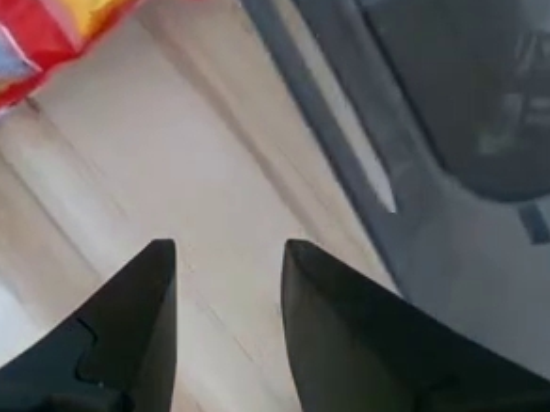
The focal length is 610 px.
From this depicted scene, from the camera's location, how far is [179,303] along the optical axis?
0.224m

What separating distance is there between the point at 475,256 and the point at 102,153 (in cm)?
12.6

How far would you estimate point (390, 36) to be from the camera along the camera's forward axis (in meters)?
0.180

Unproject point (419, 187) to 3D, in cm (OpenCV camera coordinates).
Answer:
(4.2, -0.6, 19.4)

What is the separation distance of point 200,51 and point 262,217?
0.058m

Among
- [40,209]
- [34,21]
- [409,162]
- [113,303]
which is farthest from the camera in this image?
[40,209]

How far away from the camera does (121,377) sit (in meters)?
0.060

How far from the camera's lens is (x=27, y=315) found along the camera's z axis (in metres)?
0.241

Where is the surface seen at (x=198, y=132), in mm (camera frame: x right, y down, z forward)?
(-26, -24, 201)

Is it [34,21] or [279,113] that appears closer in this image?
[34,21]

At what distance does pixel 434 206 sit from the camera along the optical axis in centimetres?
19.5

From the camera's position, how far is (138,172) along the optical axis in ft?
0.688

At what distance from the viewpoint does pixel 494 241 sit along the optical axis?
0.639 feet

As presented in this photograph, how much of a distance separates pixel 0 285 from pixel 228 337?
9.7 cm

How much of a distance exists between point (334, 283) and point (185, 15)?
0.128m

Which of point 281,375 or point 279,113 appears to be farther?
point 281,375

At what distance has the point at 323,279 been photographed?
9.0 centimetres
